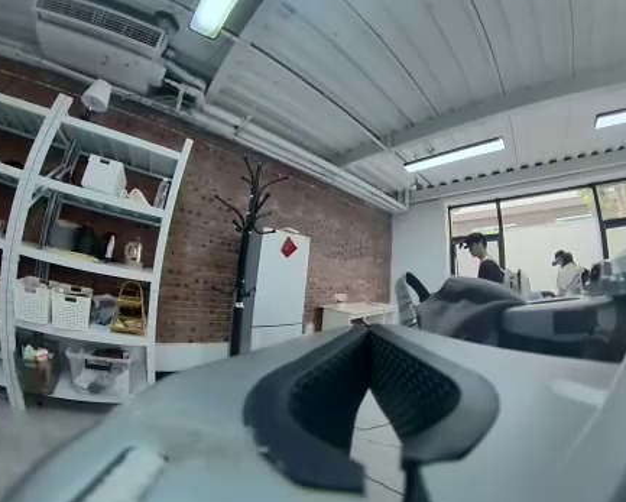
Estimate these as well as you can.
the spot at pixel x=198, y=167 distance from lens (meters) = 1.9
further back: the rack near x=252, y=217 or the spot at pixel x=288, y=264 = spot at pixel x=288, y=264
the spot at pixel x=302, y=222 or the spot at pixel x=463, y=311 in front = spot at pixel x=463, y=311
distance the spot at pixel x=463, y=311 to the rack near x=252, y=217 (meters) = 1.0
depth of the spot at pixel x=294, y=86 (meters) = 1.7
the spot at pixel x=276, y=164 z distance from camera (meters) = 2.5
